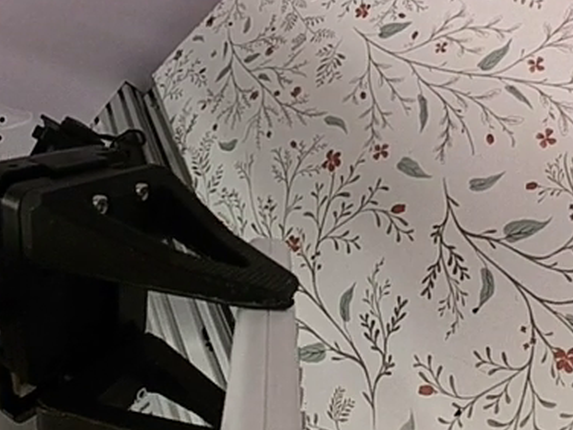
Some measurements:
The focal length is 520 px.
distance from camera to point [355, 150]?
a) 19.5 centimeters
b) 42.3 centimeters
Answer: b
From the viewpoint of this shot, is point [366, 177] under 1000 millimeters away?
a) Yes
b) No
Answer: a
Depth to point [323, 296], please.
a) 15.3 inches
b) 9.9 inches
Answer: a
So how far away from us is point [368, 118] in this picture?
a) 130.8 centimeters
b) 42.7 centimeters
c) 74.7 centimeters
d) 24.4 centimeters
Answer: b
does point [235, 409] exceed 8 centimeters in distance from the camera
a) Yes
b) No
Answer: a
